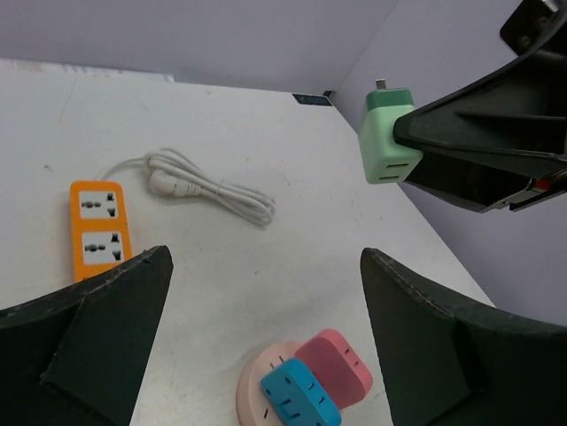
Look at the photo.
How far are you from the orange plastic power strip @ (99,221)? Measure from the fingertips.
approximately 248 mm
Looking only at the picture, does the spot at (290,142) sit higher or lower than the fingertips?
higher
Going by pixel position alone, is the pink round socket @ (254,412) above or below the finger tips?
below
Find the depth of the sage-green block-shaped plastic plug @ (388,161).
approximately 190 mm
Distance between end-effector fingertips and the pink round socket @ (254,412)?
approximately 210 mm
